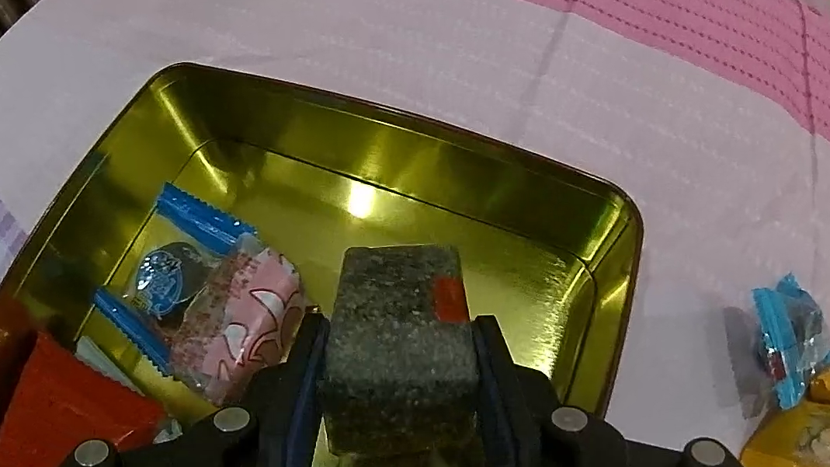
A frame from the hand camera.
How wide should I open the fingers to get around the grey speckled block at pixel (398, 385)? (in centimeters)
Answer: 3.1 cm
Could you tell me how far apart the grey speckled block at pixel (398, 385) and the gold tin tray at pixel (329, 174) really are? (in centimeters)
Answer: 10.7 cm
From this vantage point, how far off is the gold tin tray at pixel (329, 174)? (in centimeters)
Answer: 18.3 cm
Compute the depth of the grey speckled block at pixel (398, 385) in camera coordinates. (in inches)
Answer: 3.6 in
